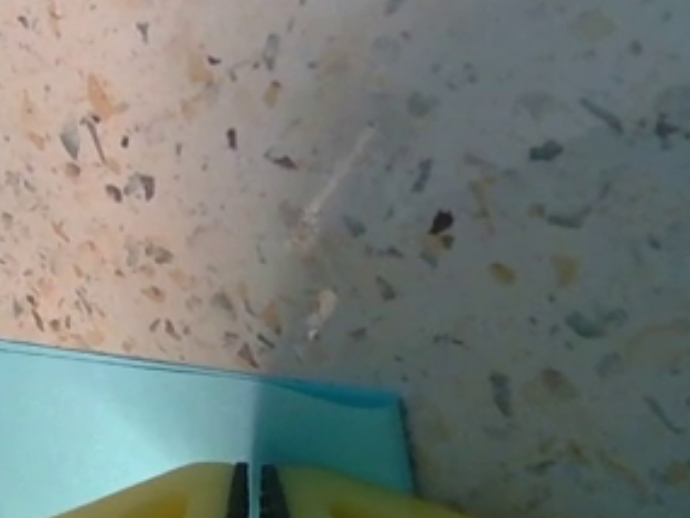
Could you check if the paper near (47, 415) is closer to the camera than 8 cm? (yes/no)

no

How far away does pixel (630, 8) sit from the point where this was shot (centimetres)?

6.4 cm

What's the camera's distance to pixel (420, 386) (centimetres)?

8.3 cm

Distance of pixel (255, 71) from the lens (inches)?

3.2 in

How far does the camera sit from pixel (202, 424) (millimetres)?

99 mm

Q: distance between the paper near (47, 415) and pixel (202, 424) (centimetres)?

2.4 cm

